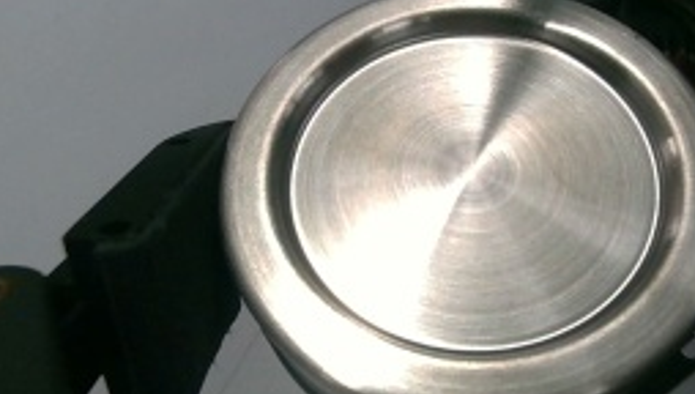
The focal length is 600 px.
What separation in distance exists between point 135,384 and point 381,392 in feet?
0.11

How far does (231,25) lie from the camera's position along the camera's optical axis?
1.108ft

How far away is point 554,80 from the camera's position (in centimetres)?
9.1

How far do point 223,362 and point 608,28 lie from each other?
0.20 m

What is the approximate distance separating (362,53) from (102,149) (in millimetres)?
238

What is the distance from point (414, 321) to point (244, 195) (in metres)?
0.03

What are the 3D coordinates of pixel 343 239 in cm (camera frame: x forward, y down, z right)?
(8.5, 0.6, 0.0)

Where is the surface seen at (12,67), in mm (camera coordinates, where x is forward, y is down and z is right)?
(341, -68, -174)

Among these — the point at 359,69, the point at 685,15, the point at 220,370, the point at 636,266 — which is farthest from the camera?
the point at 220,370

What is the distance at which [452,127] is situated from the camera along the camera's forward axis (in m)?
0.09

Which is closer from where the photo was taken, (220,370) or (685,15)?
(685,15)

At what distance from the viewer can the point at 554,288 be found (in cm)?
7.6

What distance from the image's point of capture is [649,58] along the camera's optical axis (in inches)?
3.41

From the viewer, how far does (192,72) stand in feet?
1.06

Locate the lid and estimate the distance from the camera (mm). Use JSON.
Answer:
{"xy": [474, 179], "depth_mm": 86}

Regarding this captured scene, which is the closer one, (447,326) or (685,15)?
(447,326)

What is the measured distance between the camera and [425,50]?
0.10 metres

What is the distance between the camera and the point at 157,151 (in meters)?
0.10
